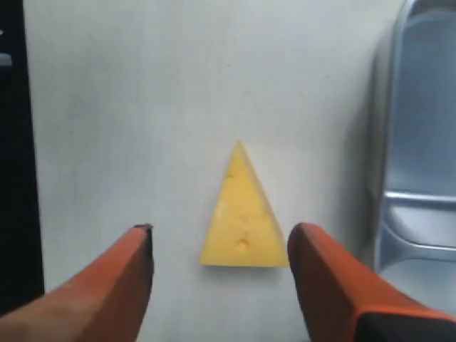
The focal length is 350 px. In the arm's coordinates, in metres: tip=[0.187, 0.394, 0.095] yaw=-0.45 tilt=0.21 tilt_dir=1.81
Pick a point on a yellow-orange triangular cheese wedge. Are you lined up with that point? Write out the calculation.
Yellow-orange triangular cheese wedge: pixel (239, 221)
Going straight down, the gripper lands at: (242, 187)
Offset right in the picture ~ 0.000 m
Offset up in the picture ~ -0.018 m
Picture right, in the arm's axes = (cos(yaw), sin(yaw)) = (cos(-0.45), sin(-0.45)) = (0.900, -0.435)
Picture up, in the arm's axes = (-sin(yaw), cos(yaw)) = (0.435, 0.900)
Move = offset right * picture right + offset up * picture up = 0.000 * (0.900, -0.435) + (-0.018) * (0.435, 0.900) = (-0.008, -0.016) m
New position = tip + move = (0.187, 0.394) + (-0.008, -0.016) = (0.179, 0.378) m
Length of the move = sqrt((-0.008)**2 + (-0.016)**2) = 0.018 m
Lined up (within 0.02 m)? 0.018 < 0.02, so yes
